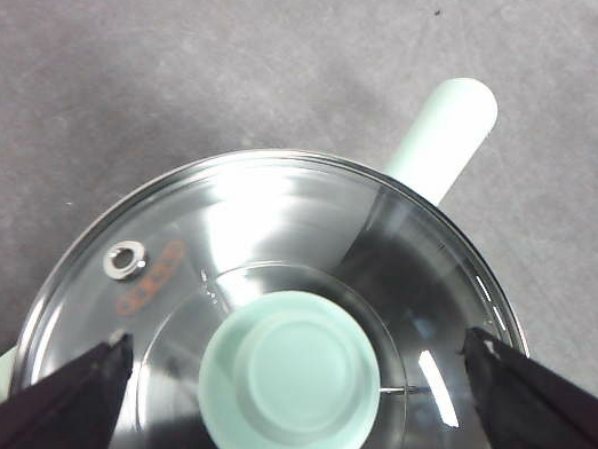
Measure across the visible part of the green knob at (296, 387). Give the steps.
Real span ≈ 4.9 cm
Endpoints: (199, 387), (380, 387)
Span in pixels = 380 − 199 = 181 px
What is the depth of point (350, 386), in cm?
12.5
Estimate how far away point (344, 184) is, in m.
0.182
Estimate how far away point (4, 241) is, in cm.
30.9
